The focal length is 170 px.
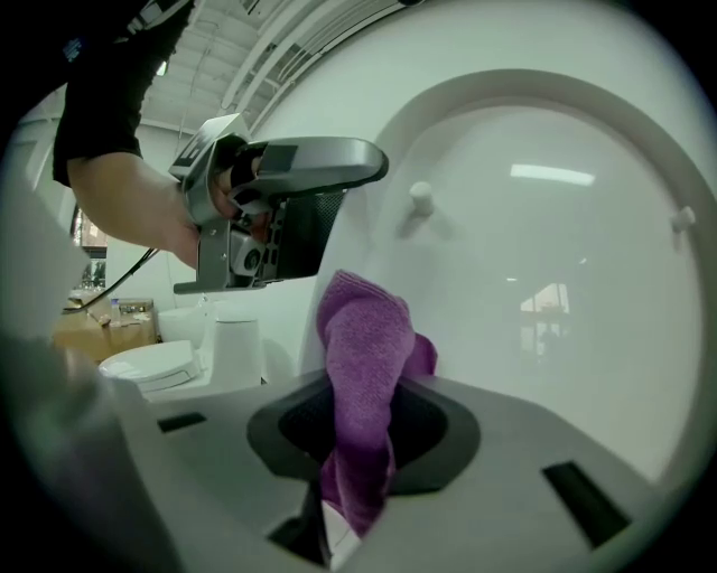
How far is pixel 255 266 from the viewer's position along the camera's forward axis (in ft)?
0.398

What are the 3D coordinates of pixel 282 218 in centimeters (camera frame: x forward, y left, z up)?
(13.4, 7.0, 5.8)

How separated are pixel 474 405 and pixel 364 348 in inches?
2.26

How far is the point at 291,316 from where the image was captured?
69.8 cm

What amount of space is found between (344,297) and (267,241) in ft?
0.300

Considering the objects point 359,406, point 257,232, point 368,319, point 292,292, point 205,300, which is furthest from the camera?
point 205,300

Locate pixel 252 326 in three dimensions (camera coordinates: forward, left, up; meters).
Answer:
(0.575, 0.426, -0.160)

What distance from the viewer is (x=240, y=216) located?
0.109m

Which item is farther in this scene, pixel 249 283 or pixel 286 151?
pixel 249 283

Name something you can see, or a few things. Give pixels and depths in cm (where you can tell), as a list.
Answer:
- lid (539, 259)
- cloth (364, 347): 8.5 cm

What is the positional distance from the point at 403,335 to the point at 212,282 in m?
0.133

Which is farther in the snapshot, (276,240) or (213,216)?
(276,240)

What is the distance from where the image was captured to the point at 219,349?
1.538 feet

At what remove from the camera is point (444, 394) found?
2.54 inches

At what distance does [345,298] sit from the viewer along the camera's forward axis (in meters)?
0.098

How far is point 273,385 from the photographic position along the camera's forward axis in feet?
0.234

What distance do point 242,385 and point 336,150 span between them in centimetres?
80.0

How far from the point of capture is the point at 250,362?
557 mm
